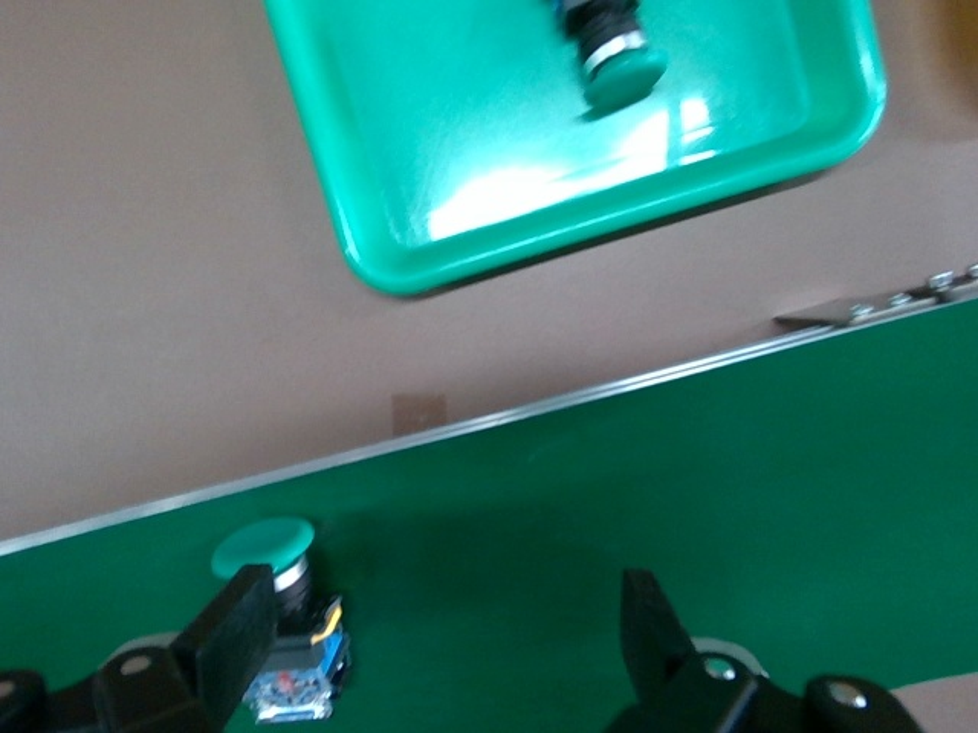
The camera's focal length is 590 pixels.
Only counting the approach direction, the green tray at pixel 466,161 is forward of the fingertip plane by 15.0 centimeters.
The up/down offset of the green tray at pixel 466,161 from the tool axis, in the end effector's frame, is 14.8 centimeters up.
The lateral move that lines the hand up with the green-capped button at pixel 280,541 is 7.3 centimeters left.
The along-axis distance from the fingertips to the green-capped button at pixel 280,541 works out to 7.0 centimeters.
